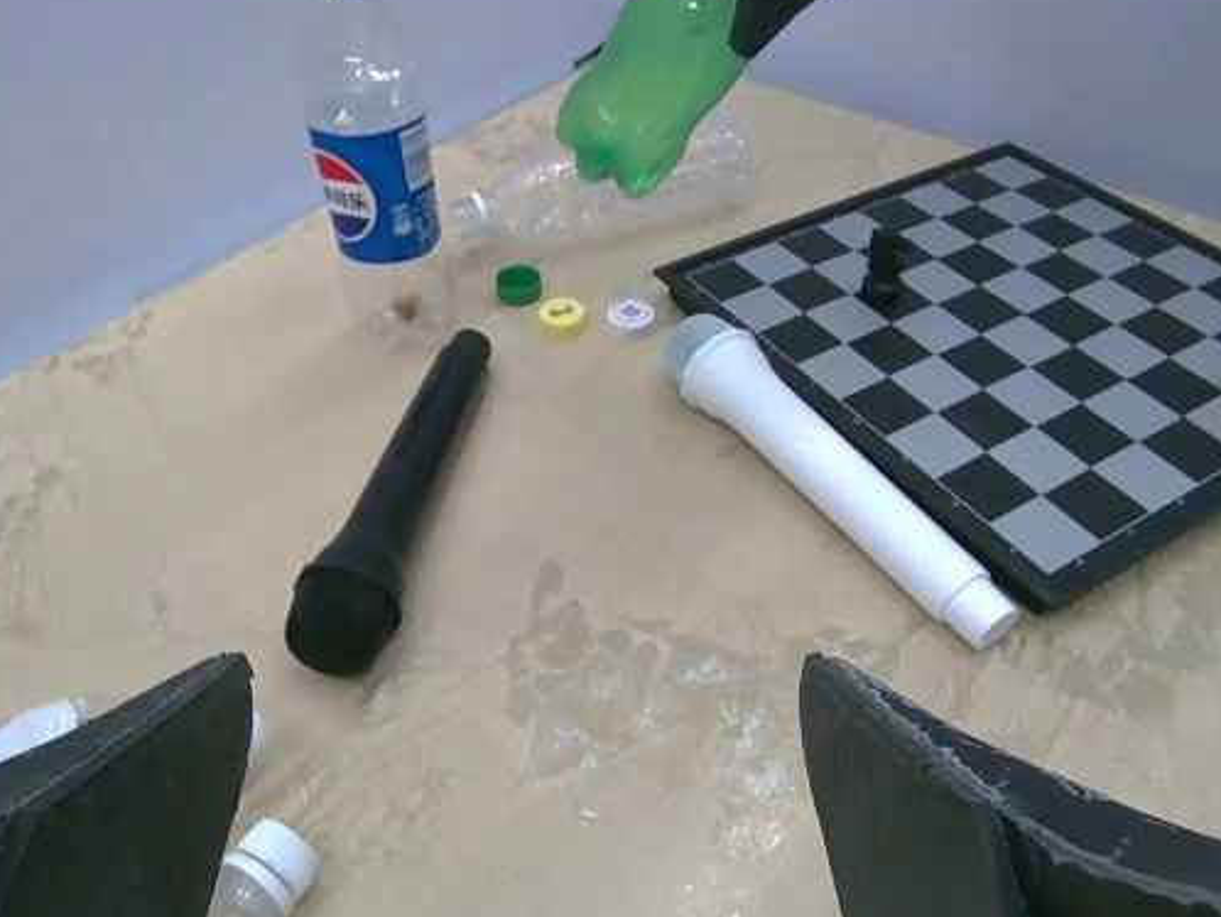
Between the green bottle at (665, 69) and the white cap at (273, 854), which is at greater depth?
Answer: the green bottle
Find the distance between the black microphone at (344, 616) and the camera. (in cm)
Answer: 40.3 centimeters
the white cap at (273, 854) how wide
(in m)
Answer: 0.029 meters
